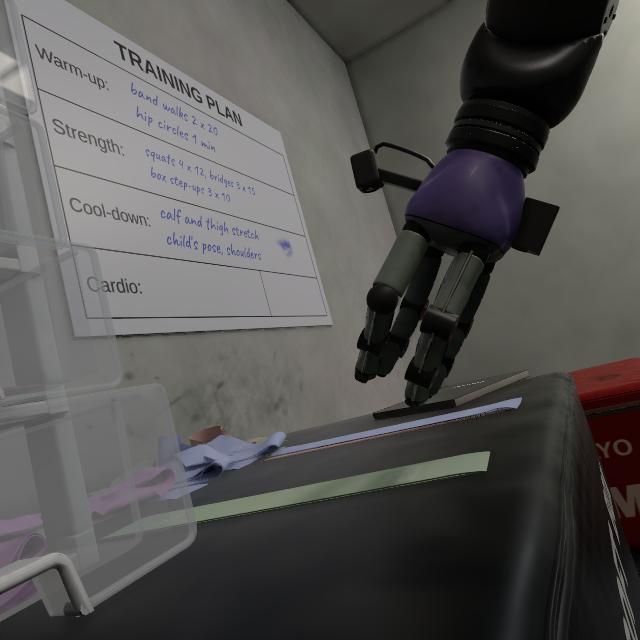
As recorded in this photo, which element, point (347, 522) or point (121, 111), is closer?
point (347, 522)

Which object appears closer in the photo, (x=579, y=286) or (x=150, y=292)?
(x=150, y=292)

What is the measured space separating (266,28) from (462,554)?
2464 mm

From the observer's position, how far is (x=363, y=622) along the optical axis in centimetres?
15.8

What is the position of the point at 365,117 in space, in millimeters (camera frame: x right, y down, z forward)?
(287, -1276, 3158)

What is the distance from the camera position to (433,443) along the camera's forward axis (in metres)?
0.433

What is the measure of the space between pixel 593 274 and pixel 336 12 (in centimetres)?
197.3

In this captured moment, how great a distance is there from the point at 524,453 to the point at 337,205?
211.1 centimetres

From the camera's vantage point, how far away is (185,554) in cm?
29.3

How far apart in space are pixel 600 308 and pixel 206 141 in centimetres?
214.1

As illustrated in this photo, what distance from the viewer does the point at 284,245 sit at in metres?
1.739

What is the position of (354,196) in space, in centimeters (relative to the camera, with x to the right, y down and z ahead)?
(17.9, -63.9, 259.3)

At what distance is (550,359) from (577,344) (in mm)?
154

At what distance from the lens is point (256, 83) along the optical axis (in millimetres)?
1951

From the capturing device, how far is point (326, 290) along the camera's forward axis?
1.951 m

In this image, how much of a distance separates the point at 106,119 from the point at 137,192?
0.177 metres

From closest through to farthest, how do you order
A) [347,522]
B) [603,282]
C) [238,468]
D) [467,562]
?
[467,562] → [347,522] → [238,468] → [603,282]

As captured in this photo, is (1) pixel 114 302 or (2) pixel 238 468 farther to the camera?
(1) pixel 114 302

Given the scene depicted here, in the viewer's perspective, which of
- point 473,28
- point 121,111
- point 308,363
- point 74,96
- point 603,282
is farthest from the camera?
point 473,28

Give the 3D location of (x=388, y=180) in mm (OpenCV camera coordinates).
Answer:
(48, -97, 350)

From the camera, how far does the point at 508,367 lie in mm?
2789

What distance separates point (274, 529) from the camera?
11.59 inches

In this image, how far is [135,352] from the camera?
1.039 meters
